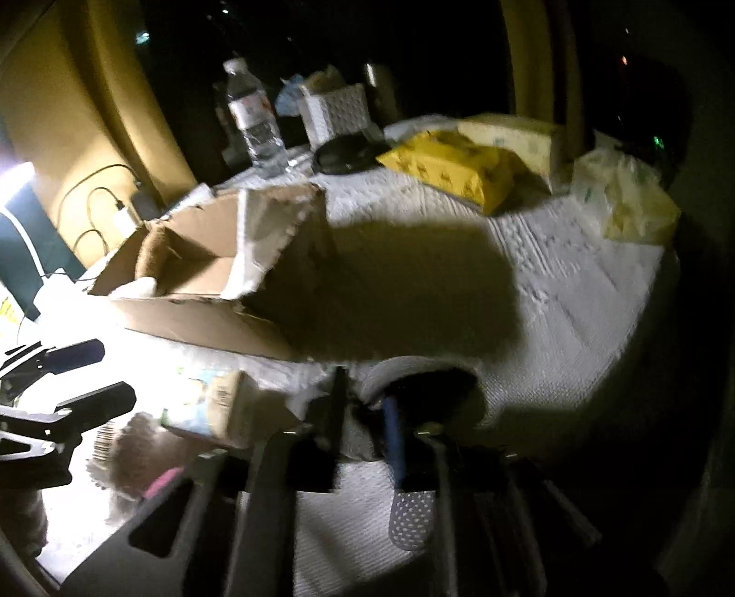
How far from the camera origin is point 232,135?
521 millimetres

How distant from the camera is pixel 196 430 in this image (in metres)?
0.132

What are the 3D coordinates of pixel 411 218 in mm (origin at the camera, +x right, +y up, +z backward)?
(44, 79, -272)

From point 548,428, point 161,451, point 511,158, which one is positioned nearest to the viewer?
point 548,428

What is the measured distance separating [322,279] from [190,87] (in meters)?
0.512

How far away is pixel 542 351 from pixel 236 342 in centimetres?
20.2

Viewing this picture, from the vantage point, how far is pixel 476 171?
9.31 inches

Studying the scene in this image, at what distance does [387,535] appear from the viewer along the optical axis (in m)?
0.105

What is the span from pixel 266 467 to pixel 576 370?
17.8cm

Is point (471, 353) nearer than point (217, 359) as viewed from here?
Yes

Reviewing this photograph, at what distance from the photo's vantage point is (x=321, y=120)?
1.323 feet

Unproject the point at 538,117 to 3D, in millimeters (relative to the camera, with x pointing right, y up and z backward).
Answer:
(433, 457, -511)

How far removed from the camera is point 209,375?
0.157 metres

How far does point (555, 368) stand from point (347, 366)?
5.29 inches

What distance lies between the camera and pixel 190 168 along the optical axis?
42.1 centimetres

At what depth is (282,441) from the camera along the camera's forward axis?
2.95 inches

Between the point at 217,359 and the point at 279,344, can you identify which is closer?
the point at 279,344

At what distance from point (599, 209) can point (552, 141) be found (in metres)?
0.086

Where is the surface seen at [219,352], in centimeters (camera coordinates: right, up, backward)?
(-11.8, -4.3, -20.2)

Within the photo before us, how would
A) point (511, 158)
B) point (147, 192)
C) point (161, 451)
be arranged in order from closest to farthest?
point (161, 451) < point (511, 158) < point (147, 192)

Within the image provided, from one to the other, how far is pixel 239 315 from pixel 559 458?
0.633 feet

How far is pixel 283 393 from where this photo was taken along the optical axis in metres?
0.172

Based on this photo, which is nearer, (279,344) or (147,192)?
(279,344)
